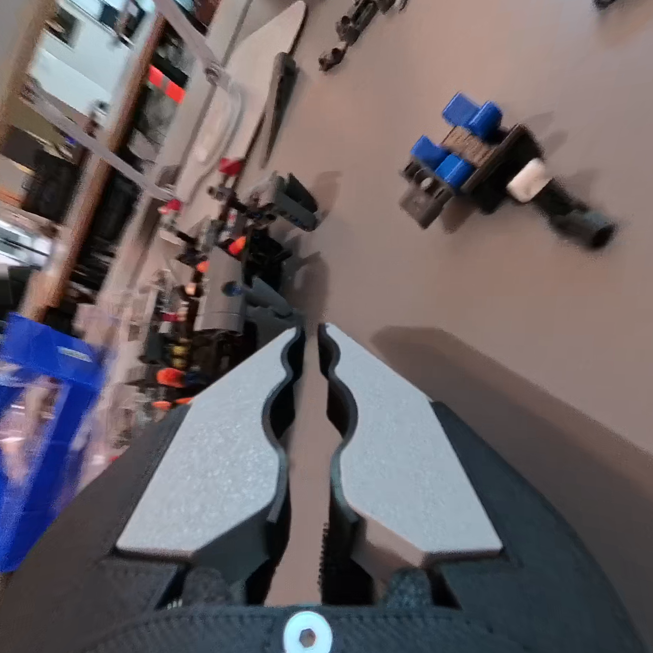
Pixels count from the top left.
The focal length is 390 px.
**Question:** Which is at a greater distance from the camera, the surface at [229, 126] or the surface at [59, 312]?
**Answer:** surface at [59, 312]

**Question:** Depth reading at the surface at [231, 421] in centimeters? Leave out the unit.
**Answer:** 8.7

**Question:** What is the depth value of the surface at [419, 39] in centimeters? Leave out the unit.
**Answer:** 21.7

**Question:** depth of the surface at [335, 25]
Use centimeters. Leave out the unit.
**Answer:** 27.1

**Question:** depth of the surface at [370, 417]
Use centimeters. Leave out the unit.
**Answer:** 8.9

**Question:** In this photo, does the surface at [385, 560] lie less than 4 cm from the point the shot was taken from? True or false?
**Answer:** false

